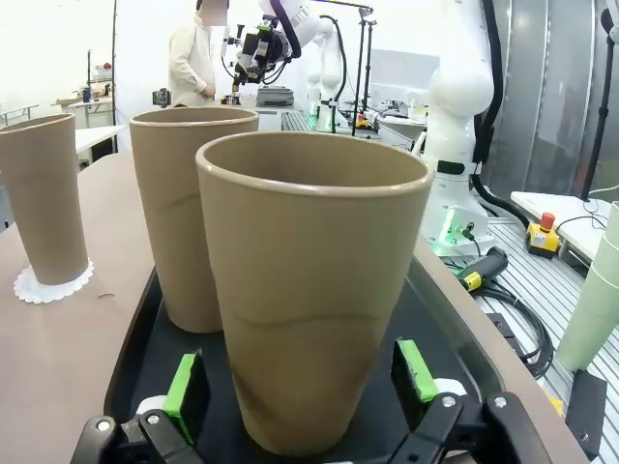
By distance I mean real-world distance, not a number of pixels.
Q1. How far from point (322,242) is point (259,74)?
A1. 70 centimetres or so.

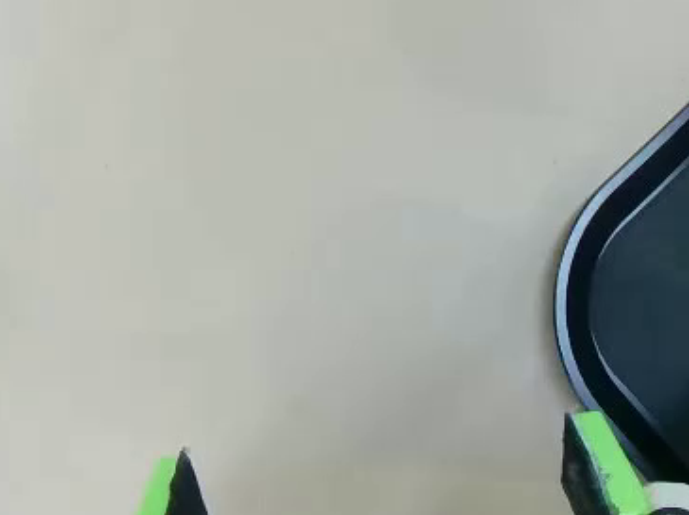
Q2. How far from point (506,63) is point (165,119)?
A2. 14 centimetres or so.

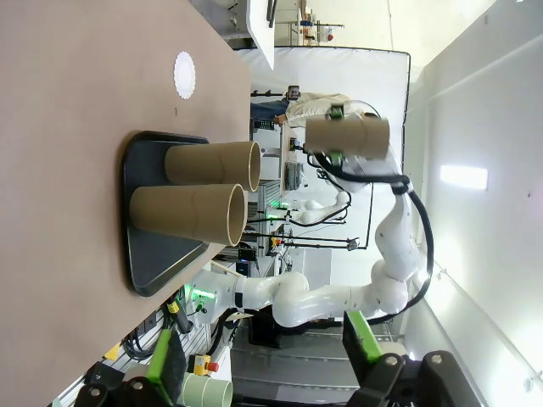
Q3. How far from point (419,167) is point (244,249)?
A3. 262 centimetres or so.

